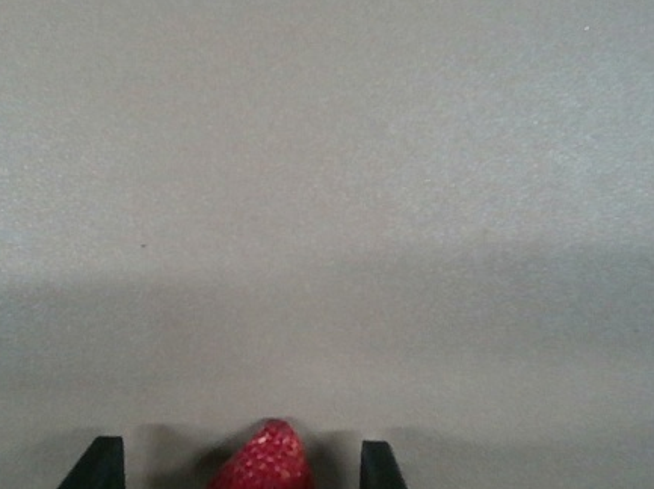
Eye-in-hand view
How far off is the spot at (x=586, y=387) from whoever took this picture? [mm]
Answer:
It's roughly 168 millimetres from the lens.
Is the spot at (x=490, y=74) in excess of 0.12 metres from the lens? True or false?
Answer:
true
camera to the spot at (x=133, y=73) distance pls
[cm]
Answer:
About 15.8 centimetres from the camera.
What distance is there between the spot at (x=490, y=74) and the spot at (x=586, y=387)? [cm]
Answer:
Roughly 9.1 centimetres in a straight line.
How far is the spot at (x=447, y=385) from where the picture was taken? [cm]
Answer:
Around 16.4 centimetres.
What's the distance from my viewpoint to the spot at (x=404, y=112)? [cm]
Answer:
Its depth is about 16.4 centimetres.
